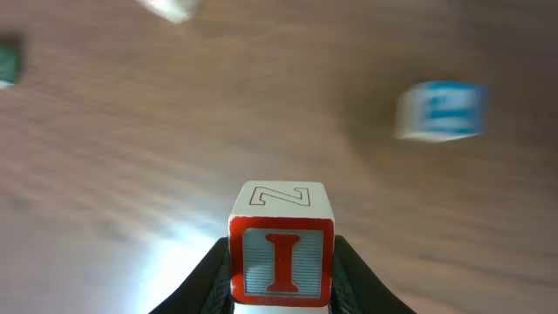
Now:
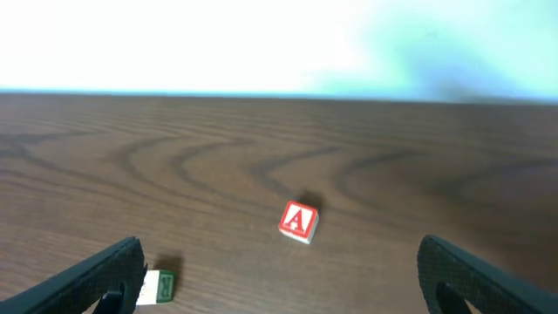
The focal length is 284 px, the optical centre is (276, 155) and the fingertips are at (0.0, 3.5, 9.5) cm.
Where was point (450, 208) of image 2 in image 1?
out of view
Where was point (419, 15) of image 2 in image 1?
out of view
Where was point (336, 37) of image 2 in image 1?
out of view
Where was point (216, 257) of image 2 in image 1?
[67, 38]
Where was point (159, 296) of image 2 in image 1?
out of view
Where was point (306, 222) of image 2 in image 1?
out of view
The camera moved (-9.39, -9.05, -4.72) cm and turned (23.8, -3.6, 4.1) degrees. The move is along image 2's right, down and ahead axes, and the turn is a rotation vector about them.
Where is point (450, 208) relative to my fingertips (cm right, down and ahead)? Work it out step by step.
Match in image 1: out of view, so can't triangulate
Depth: about 27.7 cm
Right of the camera: about 17.2 cm
Down from the camera: about 5.2 cm
Offset = (right, down, depth) - fingertips = (17.2, 5.2, 27.7) - (0.0, 3.5, 9.5) = (17.2, 1.7, 18.2) cm
Between the fingers? no
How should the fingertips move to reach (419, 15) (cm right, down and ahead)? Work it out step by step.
Match in image 1: out of view, so can't triangulate
Depth: about 26.0 cm
Right of the camera: about 13.3 cm
Down from the camera: about -13.0 cm
Offset = (right, down, depth) - fingertips = (13.3, -13.0, 26.0) - (0.0, 3.5, 9.5) = (13.3, -16.5, 16.5) cm
Between the fingers? no
